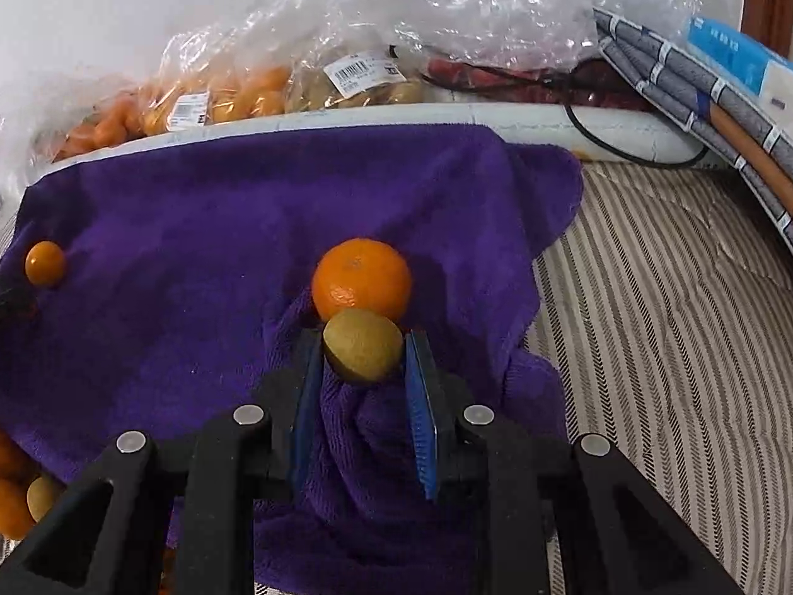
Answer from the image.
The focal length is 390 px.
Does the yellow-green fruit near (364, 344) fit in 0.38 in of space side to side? No.
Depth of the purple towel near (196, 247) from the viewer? The purple towel near (196, 247) has a depth from the camera of 21.1 cm.
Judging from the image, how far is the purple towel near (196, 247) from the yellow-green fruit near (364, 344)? distance from the purple towel near (196, 247) to the yellow-green fruit near (364, 344) is roughly 14.4 cm
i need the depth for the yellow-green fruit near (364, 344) Looking through the camera, the yellow-green fruit near (364, 344) is about 10.7 cm away.
